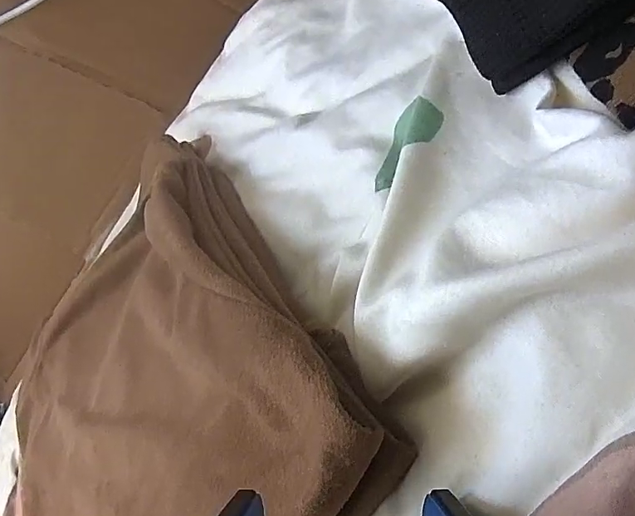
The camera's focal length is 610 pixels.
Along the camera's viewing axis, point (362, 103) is 270 mm out.
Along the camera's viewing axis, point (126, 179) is 583 mm out.
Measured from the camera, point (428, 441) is 160 mm away.
